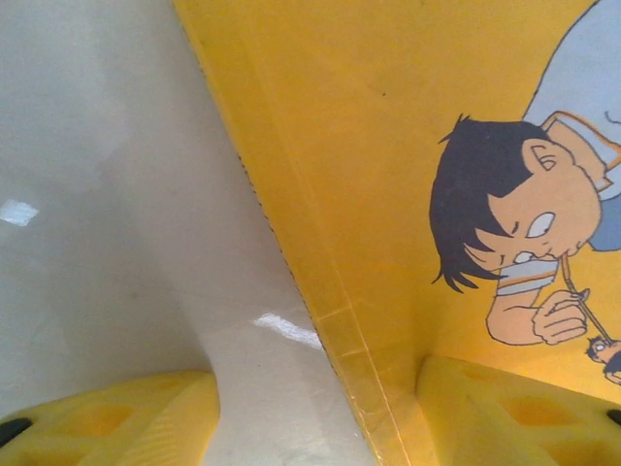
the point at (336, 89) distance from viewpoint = 5.7 centimetres
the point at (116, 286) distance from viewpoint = 7.2 centimetres
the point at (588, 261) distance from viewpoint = 7.8 centimetres
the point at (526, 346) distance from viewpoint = 8.6 centimetres
